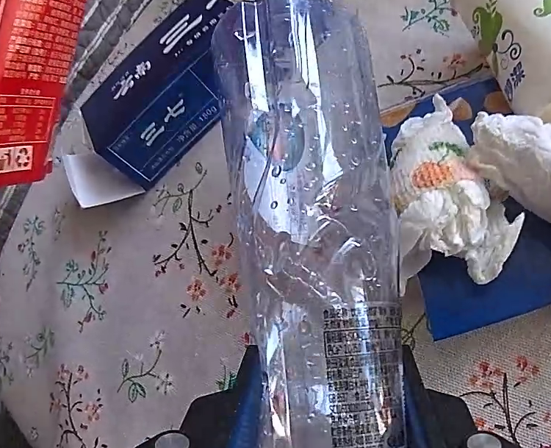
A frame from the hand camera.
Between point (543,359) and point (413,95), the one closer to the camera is point (543,359).
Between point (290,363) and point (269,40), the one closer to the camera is point (290,363).
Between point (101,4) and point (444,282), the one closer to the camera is point (444,282).
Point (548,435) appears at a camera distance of 117 mm.
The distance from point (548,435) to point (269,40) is 150 mm.
